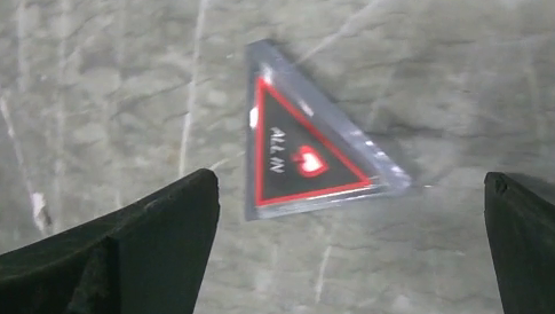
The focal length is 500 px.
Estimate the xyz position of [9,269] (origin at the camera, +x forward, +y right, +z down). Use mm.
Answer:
(83, -39, 16)

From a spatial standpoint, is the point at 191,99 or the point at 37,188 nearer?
the point at 191,99

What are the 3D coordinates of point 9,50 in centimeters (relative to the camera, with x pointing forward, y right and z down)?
(26.9, -13.1, -5.3)

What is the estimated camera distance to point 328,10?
0.511 ft

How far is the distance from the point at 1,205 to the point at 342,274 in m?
0.242

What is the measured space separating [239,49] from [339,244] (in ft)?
0.270

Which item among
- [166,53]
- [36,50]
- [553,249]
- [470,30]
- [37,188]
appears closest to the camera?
[553,249]

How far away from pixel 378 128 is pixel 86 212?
188 millimetres

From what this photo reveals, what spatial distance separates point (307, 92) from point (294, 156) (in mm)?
23

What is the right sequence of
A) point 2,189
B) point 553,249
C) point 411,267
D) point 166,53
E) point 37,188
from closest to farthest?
point 553,249, point 411,267, point 166,53, point 37,188, point 2,189

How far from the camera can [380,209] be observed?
0.575 feet

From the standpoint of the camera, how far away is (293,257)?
211mm

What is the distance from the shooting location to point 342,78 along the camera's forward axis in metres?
0.163

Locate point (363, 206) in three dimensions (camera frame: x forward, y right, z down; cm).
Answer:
(17.9, 3.1, 1.8)

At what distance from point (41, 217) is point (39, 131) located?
0.061 metres

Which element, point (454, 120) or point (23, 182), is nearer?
point (454, 120)

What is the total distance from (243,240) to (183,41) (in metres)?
0.087

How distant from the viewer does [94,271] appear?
0.092 m

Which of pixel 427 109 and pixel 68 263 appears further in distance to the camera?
pixel 427 109

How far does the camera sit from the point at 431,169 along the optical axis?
15.7cm

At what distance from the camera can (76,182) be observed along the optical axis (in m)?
0.283

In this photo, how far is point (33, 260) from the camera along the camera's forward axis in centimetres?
9.0

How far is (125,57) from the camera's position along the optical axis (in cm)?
22.2
